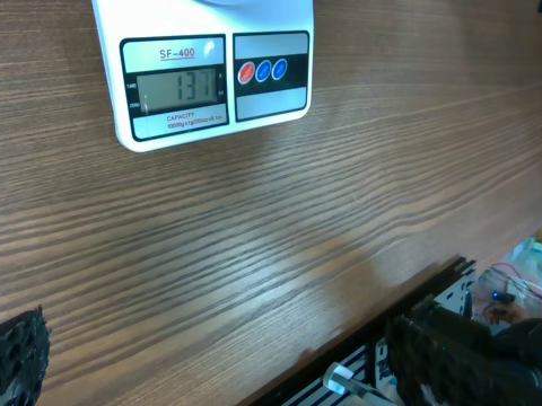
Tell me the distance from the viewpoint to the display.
21.3 centimeters

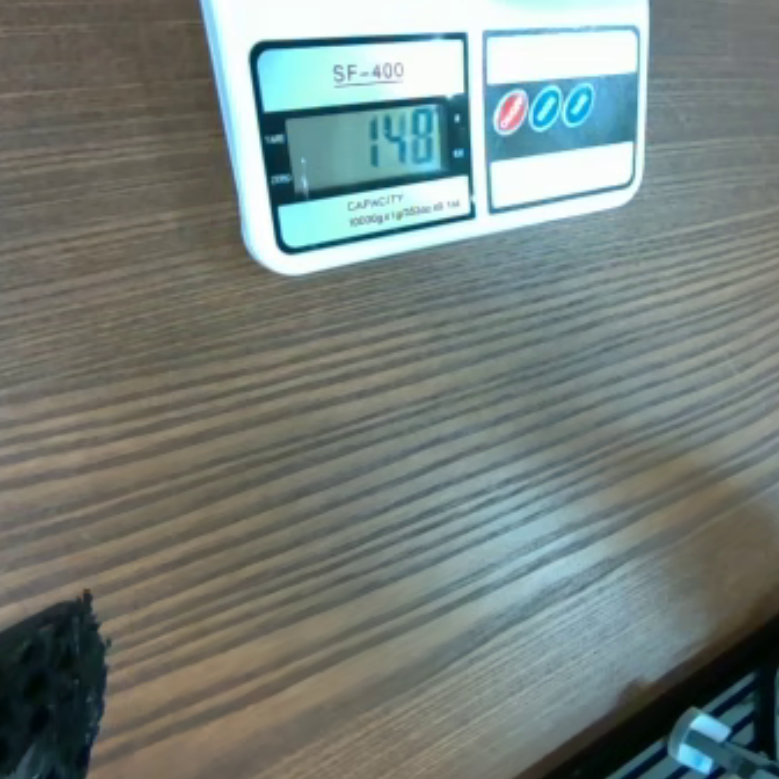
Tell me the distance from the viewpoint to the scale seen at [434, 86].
22.0 centimeters

